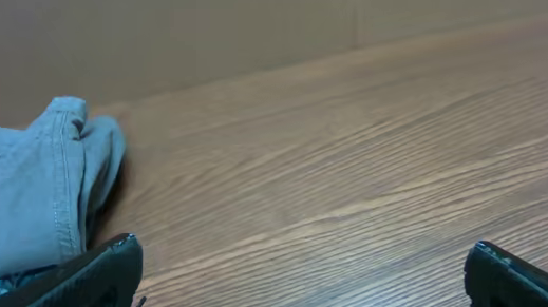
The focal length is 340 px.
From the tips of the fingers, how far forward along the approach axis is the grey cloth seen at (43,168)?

16.4 centimeters.

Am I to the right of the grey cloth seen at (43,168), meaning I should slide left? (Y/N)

Y.

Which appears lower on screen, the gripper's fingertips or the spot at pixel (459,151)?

The gripper's fingertips.

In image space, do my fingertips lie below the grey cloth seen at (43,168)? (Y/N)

Y.

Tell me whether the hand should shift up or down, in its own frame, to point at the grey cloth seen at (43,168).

Down.

